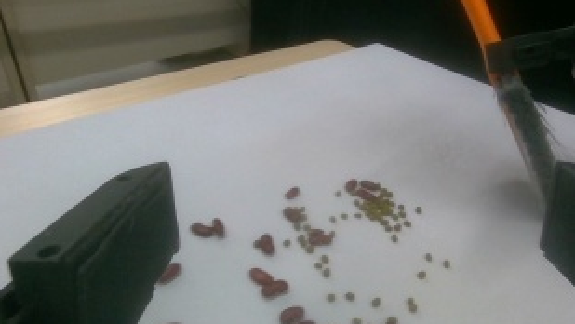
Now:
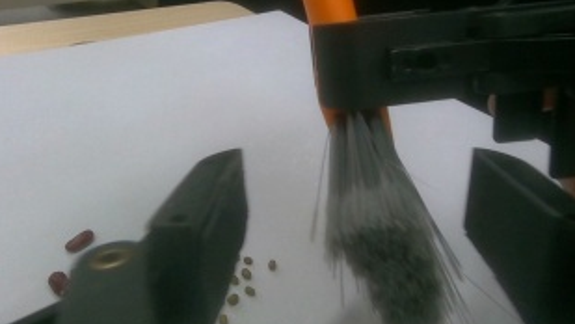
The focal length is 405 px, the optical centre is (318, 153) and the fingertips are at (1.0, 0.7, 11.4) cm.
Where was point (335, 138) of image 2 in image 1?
[498, 91]
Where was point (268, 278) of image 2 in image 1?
[417, 218]
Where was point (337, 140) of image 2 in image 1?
[499, 92]
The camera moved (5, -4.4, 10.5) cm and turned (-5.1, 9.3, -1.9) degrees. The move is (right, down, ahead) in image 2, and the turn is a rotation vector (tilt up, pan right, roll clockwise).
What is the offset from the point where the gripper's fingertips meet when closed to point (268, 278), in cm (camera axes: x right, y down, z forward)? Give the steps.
Same point in image 1: (417, 218)
Lens distortion: small
Without the rotation = (417, 218) rotated by (5.1, -9.3, 1.9) degrees = (347, 182)
Parallax in y = 182 - 278 = -96 px
Pixels from centre = 182 - 153 = 29 px
Depth = (focal length × move down - pixels from centre × move ahead) / parallax = (405 × (-4.4) - 29 × 10.5) / (-96) = (-1782 - 304.5) / (-96) = -2086.5 / (-96) = 21.7 cm
Right of the camera = (x - centre x) × depth / focal length = (268 - 318) × 21.7 / 405 = -2.7 cm
Down from the camera = (y - centre y) × depth / focal length = (278 - 153) × 21.7 / 405 = 6.7 cm
From the fingertips = (right, down, depth) - fingertips = (-2.7, 6.7, 21.7) - (1.0, 0.7, 11.4) = (-3.7, 6.0, 10.3) cm
Between the fingers? no
